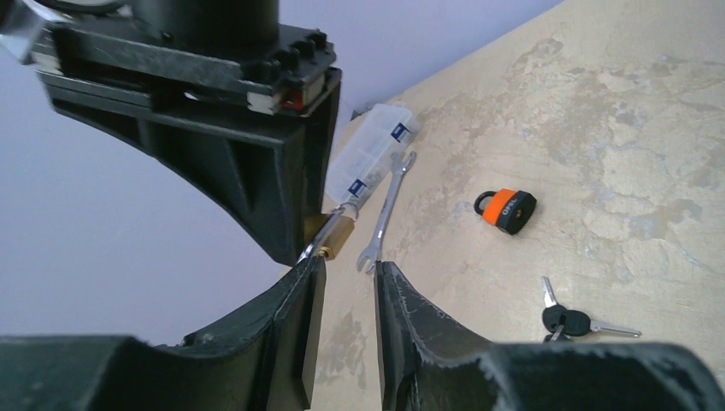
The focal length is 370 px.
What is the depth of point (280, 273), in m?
0.75
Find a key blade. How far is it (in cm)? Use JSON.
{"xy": [600, 325], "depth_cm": 28.3}
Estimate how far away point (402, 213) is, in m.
0.55
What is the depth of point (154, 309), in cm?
59.5
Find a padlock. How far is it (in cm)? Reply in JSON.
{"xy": [507, 211], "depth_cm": 37.7}
